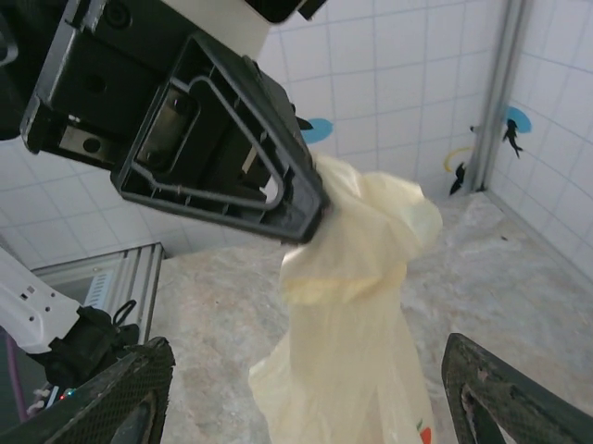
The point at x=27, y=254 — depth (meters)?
0.745 m
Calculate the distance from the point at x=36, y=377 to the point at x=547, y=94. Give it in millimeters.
960 mm
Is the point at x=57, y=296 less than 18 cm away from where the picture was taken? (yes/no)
No
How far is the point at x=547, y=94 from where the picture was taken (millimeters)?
613 mm
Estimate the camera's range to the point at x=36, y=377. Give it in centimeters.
56.6 cm
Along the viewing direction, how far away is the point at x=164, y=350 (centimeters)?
9.1 cm
